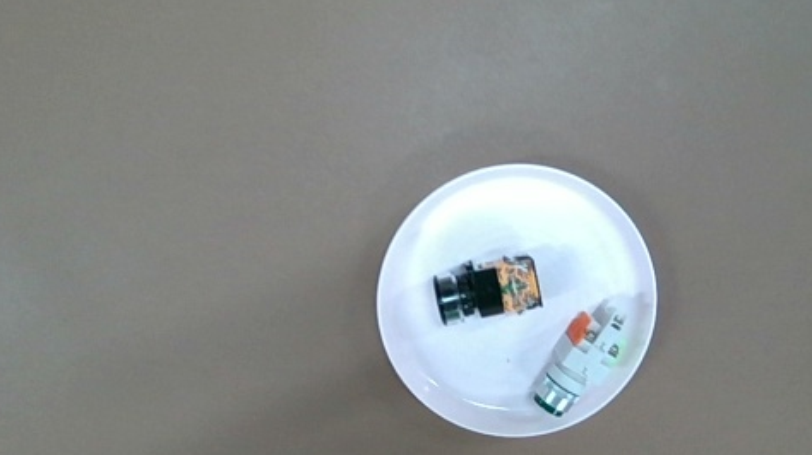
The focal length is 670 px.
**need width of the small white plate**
18.5 cm

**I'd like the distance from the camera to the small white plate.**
46.4 cm

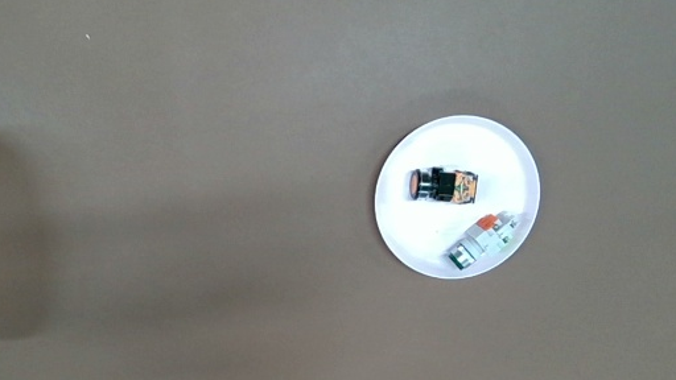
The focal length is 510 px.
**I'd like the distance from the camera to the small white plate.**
59.6 cm

